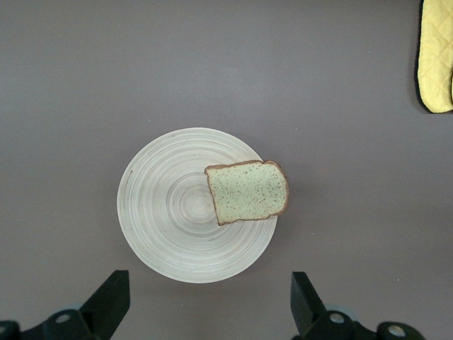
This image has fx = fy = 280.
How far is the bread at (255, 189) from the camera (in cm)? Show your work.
Actual span ≈ 13.7 cm
Edges: (212, 195), (288, 185)
Apparent span = sqrt((288 - 212)^2 + (195 - 185)^2) = 77 px
Depth = focal length * actual span / apparent span = 280 * 13.7 / 77 = 49.8 cm
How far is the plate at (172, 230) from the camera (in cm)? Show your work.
Actual span ≈ 30.2 cm
Edges: (174, 131), (215, 281)
Apparent span = sqrt((215 - 174)^2 + (281 - 131)^2) = 156 px
Depth = focal length * actual span / apparent span = 280 * 30.2 / 156 = 54.2 cm
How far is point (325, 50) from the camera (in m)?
0.50
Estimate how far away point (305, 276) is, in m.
0.14
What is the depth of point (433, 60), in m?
0.48
